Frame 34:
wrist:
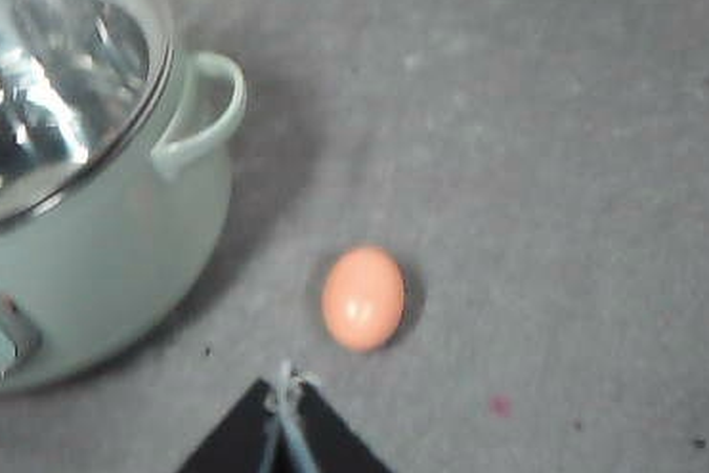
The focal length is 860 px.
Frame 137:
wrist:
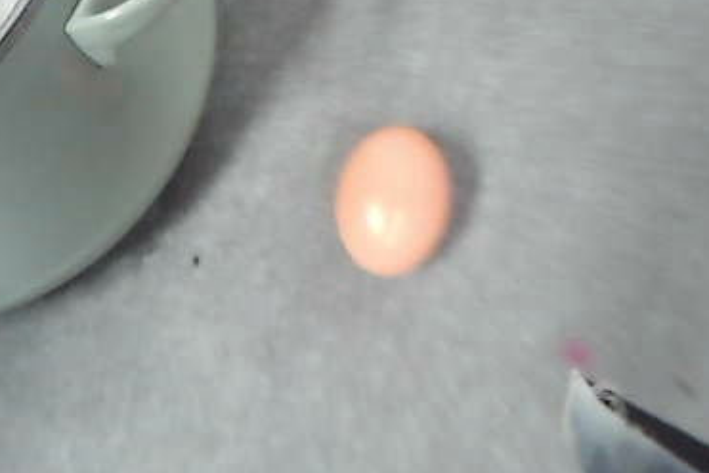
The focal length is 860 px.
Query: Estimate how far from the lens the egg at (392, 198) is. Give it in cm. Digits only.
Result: 31.8
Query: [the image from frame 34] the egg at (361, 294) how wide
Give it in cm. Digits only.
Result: 4.3
